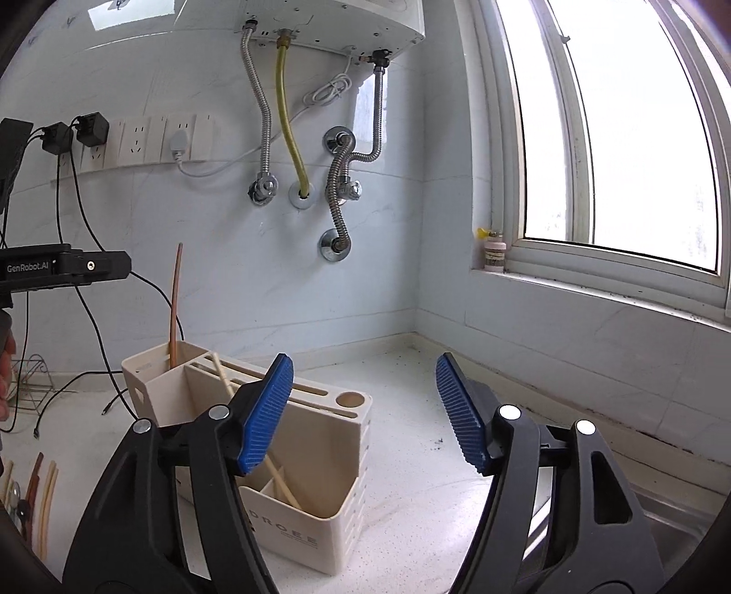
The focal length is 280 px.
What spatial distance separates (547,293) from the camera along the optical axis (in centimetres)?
38.8

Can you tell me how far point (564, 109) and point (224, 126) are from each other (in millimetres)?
657

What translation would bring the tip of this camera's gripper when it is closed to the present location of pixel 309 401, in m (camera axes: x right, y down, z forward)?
(-0.036, 0.035, 0.039)

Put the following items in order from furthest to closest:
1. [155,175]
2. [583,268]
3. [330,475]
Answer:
[583,268] > [155,175] > [330,475]

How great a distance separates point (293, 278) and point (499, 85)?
2.045ft

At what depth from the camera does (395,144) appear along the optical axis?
0.560 meters

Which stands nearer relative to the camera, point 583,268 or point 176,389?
point 176,389

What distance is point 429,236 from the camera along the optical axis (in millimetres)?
622

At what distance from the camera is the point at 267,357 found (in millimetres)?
517

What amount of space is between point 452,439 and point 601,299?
30.4cm

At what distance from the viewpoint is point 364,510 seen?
231 mm

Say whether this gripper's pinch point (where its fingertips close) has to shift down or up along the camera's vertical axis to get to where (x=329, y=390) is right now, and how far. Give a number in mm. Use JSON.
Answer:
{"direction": "down", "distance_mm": 32}

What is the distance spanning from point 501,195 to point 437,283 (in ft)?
0.799

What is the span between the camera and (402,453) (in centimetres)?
32.4

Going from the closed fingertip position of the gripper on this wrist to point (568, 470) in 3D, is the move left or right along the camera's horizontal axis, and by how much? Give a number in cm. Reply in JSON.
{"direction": "right", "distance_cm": 5.8}

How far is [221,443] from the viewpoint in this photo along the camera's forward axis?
0.208 feet

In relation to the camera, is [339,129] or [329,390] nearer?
[329,390]

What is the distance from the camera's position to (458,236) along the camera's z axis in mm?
551

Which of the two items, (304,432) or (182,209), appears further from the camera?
(182,209)

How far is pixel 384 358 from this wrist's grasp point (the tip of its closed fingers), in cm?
50.6

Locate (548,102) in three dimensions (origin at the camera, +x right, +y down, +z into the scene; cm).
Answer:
(38.9, -39.5, 39.3)

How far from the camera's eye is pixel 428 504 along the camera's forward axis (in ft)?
0.774

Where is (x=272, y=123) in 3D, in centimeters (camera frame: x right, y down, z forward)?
(-15.9, -29.2, 41.2)

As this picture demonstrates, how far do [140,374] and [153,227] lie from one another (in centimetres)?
29.4

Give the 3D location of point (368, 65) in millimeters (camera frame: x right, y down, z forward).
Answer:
(9, -497, 475)

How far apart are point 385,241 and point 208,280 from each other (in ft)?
1.205

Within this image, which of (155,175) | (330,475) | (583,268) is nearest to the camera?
(330,475)
